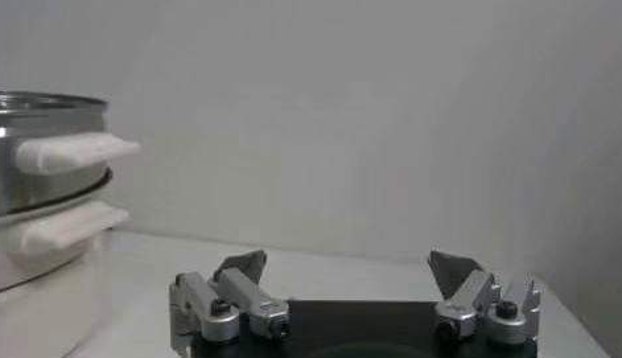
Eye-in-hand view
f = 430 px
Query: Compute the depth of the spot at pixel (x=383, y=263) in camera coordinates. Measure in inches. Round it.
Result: about 26 in
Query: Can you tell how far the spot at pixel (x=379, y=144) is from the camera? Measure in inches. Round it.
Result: about 24 in
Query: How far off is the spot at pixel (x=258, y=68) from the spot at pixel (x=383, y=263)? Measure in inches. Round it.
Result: about 13 in
